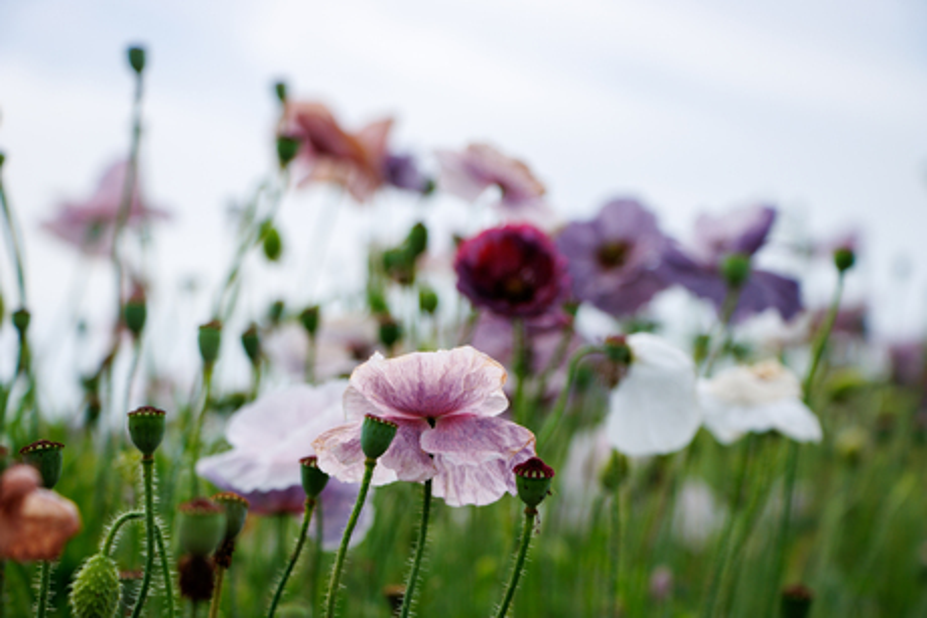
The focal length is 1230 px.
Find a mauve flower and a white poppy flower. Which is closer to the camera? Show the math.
Mauve flower: at (432, 425), depth ≈ 39.6 cm
White poppy flower: at (653, 399), depth ≈ 50.8 cm
Depths: 39.6 < 50.8
Closer: mauve flower
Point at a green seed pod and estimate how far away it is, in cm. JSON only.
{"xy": [200, 526], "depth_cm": 37.1}
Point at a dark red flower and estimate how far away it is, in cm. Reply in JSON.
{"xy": [512, 270], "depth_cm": 55.6}
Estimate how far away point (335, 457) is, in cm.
38.5
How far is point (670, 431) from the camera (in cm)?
50.2
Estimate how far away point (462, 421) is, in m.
0.39
